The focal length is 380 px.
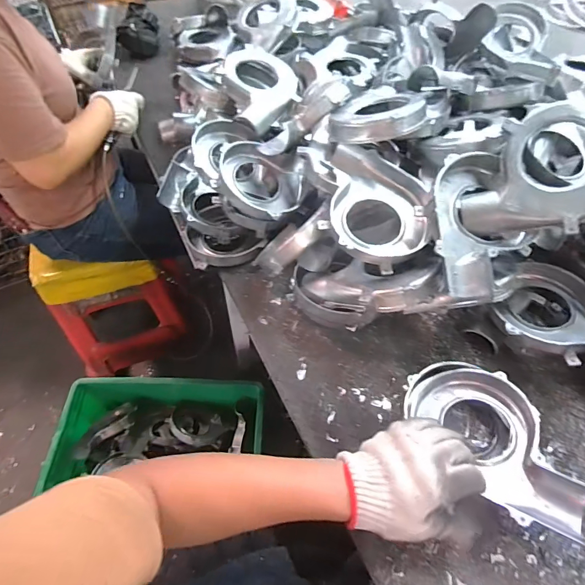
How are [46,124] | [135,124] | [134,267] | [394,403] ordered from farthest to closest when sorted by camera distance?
[134,267], [135,124], [46,124], [394,403]

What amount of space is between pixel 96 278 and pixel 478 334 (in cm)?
86.0

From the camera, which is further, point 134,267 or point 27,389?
point 27,389

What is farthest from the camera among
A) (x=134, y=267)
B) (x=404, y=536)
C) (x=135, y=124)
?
(x=134, y=267)

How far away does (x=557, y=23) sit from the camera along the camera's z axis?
123.6 cm

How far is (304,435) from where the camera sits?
1.674 feet

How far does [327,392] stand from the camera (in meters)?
0.539

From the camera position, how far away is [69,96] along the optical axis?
28.58 inches

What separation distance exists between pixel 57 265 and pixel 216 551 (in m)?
0.727

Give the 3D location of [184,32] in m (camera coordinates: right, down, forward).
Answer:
(-0.280, -0.671, 0.974)

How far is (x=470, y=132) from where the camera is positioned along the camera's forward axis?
59.9 cm

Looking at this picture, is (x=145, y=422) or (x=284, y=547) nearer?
(x=284, y=547)

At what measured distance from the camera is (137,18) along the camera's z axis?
1040mm

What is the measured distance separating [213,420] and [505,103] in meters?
1.004

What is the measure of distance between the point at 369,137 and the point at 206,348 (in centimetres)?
89.9

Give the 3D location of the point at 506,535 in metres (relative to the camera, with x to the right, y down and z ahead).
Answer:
(0.248, 0.282, 0.449)

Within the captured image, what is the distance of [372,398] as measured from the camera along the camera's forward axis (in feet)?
1.759

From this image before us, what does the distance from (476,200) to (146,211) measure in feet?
2.870

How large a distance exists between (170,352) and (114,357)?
0.171 m

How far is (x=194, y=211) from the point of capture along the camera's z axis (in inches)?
27.00

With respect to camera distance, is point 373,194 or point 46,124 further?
point 46,124

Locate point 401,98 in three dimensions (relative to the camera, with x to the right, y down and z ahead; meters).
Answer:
(0.167, -0.297, 0.582)

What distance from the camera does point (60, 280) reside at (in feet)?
3.028
